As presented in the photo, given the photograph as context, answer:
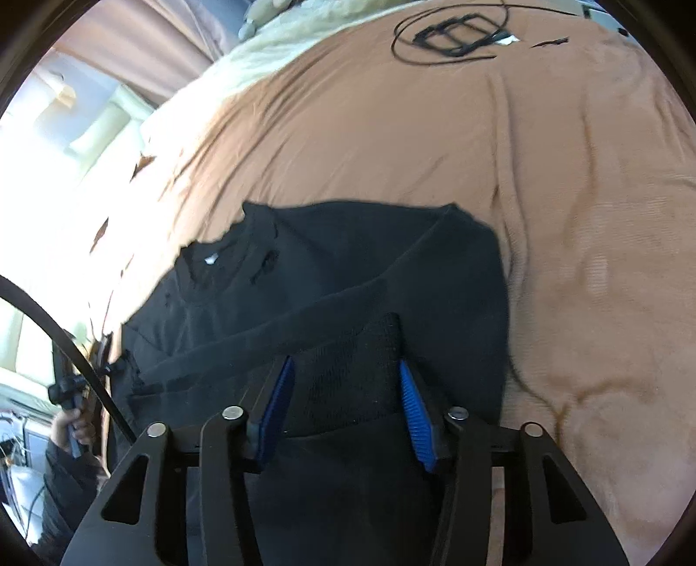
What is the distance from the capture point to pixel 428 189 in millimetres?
186

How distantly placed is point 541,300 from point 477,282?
39 mm

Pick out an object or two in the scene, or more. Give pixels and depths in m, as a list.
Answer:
- sweater [348, 270]: 0.192 m

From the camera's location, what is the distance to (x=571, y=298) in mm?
109

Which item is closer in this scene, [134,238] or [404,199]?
[404,199]

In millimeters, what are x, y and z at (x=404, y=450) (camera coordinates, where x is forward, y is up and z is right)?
(115, -76, 28)

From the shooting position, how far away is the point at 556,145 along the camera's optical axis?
0.136 metres

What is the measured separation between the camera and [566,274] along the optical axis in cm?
11.6

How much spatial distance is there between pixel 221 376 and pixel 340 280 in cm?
13.2

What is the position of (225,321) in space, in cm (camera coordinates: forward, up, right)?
(25.1, -2.7, -11.9)

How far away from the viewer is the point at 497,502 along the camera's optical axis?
0.296ft

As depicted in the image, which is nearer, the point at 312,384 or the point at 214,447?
the point at 214,447

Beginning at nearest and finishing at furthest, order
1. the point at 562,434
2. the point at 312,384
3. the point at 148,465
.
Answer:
the point at 148,465
the point at 562,434
the point at 312,384

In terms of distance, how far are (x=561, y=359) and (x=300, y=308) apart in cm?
16.9

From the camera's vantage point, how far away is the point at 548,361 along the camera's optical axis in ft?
0.349

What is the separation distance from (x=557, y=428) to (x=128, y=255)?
3.122 feet

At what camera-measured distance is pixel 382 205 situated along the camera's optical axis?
199mm

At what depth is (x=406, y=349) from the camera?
0.141m
